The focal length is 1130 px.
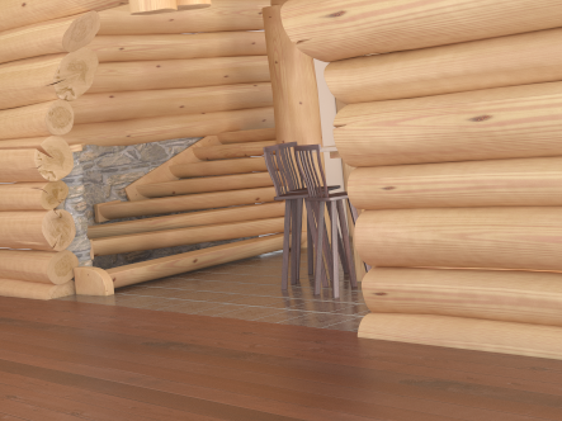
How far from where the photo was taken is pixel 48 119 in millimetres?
11229

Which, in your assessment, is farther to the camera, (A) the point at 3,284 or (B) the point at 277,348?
(A) the point at 3,284

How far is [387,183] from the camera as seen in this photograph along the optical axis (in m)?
7.67

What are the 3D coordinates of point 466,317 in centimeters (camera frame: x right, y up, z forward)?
(121, -69, 738)

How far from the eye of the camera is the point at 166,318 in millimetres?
9552

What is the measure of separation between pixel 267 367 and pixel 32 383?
1584 millimetres

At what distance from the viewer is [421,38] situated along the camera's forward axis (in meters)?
7.32

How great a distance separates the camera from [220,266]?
12522 millimetres

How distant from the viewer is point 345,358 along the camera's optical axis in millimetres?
7342

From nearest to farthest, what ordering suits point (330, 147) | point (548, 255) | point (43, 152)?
point (548, 255), point (330, 147), point (43, 152)

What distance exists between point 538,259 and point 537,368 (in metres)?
0.67

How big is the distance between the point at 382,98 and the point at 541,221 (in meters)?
1.59

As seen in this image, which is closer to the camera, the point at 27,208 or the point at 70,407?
the point at 70,407

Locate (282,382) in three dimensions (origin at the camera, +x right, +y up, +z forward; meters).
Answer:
(0.01, -1.03, 6.88)

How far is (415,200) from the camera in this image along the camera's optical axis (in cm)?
752

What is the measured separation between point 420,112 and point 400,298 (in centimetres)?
130

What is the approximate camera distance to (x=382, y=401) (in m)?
6.20

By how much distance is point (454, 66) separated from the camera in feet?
23.6

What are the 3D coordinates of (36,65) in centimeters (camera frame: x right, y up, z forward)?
(-247, 147, 1134)

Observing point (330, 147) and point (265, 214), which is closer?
point (330, 147)

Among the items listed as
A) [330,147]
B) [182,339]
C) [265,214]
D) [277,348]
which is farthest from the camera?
[265,214]

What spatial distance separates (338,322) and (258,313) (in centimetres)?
97

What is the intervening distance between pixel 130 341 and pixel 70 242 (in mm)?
3018
